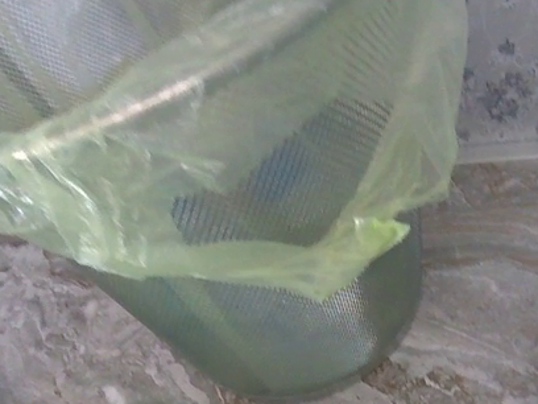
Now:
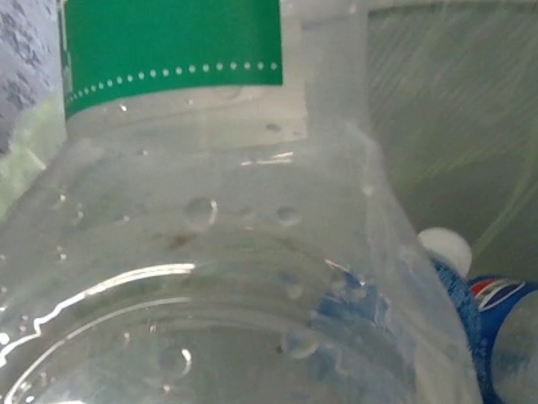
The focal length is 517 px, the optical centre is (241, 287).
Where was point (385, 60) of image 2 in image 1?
out of view
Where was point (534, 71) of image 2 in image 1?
out of view
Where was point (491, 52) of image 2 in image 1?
out of view
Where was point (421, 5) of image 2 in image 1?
out of view
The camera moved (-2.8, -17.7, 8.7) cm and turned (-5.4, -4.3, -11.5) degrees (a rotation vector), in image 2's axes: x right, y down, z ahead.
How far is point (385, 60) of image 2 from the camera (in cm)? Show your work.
Match in image 1: out of view, so can't triangulate
Depth ≈ 20.7 cm
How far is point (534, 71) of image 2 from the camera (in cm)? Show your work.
Match in image 1: out of view, so can't triangulate
Depth ≈ 18.3 cm
